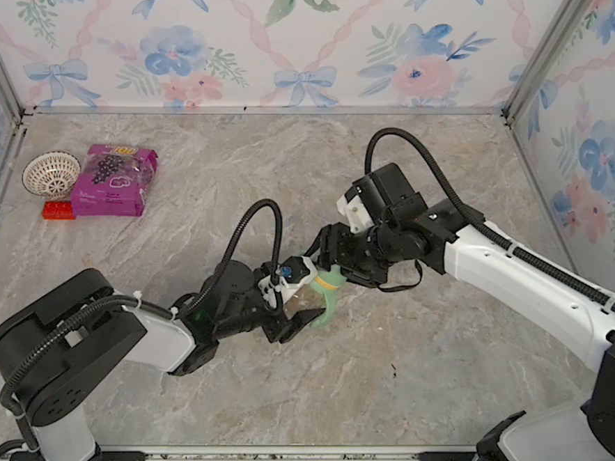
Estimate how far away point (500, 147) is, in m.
1.18
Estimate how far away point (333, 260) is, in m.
0.73
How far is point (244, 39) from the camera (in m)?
1.12
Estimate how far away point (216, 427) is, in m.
0.81
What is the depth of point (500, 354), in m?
0.88
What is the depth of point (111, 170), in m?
1.04
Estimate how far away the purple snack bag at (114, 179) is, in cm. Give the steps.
Opposite edges: (77, 179), (151, 179)
Actual size ≈ 14.4 cm
Size in the image = 151 − 77 = 74 px
Focal length ≈ 520 px
Distance = focal length × actual size / size in the image = 520 × 14.4 / 74 = 101.2 cm
